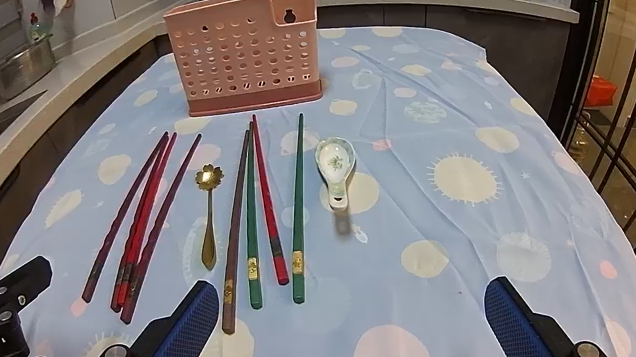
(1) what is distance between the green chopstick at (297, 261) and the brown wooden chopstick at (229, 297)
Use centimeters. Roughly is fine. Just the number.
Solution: 5
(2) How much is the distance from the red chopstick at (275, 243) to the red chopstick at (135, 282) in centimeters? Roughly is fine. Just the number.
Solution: 12
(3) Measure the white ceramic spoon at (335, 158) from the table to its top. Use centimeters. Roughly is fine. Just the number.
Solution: 3
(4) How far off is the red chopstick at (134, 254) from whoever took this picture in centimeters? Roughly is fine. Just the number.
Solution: 23
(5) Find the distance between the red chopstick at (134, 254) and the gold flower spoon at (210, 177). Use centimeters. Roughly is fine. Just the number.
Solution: 10
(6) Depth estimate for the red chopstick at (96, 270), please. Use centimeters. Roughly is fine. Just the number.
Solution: 22
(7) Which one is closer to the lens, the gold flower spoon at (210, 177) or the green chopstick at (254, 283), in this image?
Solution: green chopstick
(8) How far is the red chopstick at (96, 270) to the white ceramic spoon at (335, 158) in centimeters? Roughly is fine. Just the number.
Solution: 25
